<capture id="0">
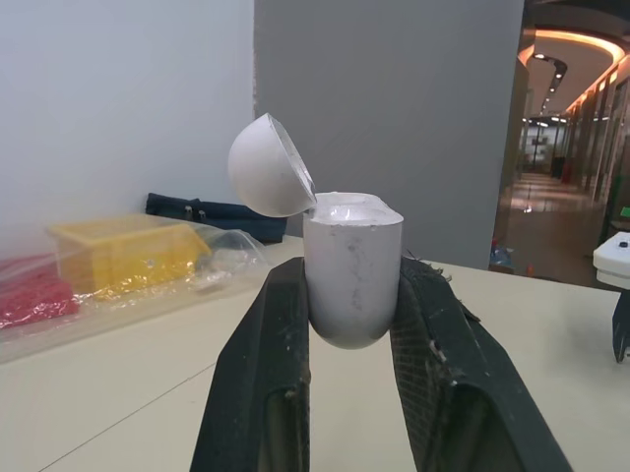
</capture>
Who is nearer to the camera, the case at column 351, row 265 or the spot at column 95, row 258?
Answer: The case at column 351, row 265
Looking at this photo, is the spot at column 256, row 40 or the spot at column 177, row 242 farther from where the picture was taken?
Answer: The spot at column 256, row 40
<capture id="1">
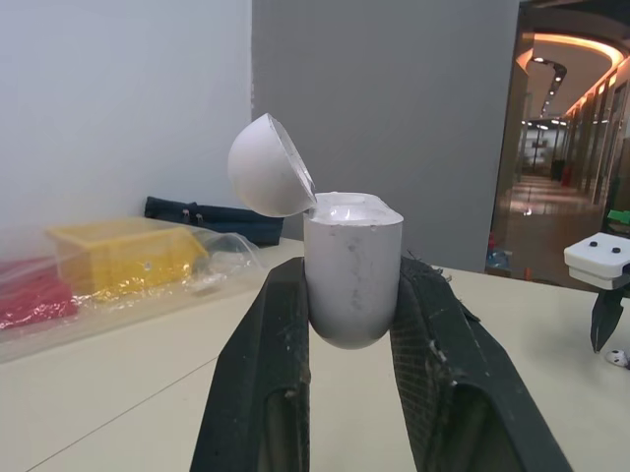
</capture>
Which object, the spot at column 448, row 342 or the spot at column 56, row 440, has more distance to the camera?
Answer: The spot at column 56, row 440
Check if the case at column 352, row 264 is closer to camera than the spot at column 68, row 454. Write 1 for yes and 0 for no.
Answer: 1
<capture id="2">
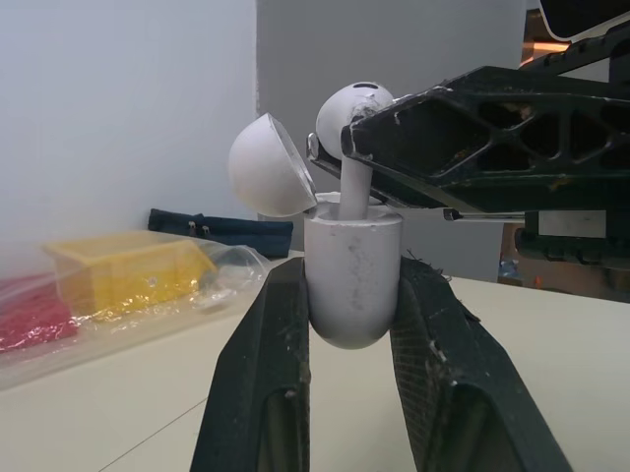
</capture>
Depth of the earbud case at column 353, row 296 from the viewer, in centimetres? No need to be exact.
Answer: Around 8 cm
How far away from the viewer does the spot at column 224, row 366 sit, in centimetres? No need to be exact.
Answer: Around 6 cm
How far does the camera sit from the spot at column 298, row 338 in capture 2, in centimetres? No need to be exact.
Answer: Around 7 cm
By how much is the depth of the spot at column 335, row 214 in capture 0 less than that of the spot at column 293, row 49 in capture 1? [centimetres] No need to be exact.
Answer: 76 cm
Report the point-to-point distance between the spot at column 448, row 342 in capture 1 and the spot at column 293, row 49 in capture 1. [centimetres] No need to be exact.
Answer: Around 89 cm
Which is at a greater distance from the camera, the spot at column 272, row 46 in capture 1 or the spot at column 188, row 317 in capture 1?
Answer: The spot at column 272, row 46 in capture 1
